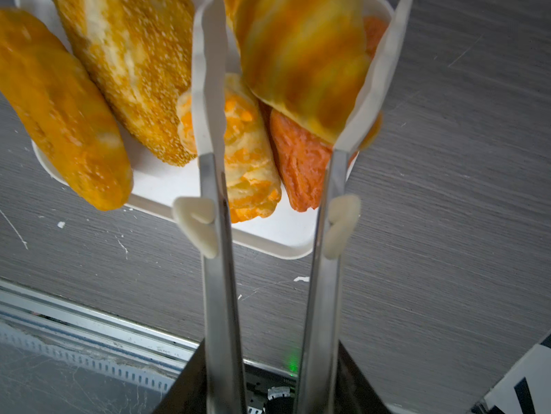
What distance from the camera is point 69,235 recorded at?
0.930 feet

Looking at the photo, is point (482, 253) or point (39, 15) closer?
point (39, 15)

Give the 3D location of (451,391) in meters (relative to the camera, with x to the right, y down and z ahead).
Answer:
(0.240, 0.234, 0.317)

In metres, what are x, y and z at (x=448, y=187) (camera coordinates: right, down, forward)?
(0.163, -0.017, 0.223)

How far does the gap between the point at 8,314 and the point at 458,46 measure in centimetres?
63.1

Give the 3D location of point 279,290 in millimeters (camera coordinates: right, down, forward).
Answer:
(4, 95, 283)

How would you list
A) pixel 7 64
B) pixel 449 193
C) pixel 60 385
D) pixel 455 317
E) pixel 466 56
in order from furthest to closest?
1. pixel 60 385
2. pixel 455 317
3. pixel 449 193
4. pixel 466 56
5. pixel 7 64

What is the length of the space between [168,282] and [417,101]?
0.33m

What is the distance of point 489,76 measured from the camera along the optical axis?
7.46 inches

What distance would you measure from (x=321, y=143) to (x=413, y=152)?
0.338 ft

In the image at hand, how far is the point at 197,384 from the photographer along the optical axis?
2.62 inches

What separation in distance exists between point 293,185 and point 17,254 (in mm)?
384

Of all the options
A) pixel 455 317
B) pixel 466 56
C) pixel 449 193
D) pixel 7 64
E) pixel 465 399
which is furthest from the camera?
pixel 465 399

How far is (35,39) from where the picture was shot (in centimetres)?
14.2

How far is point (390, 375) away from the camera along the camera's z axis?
317 millimetres

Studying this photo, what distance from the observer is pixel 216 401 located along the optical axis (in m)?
0.07

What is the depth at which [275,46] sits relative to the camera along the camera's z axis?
0.428 ft

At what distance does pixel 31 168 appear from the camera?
25.5 cm

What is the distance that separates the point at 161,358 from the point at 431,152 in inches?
16.86

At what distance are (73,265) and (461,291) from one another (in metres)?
0.47

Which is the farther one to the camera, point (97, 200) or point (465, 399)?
point (465, 399)

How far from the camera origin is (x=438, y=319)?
0.28 meters

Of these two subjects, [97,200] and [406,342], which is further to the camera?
[406,342]
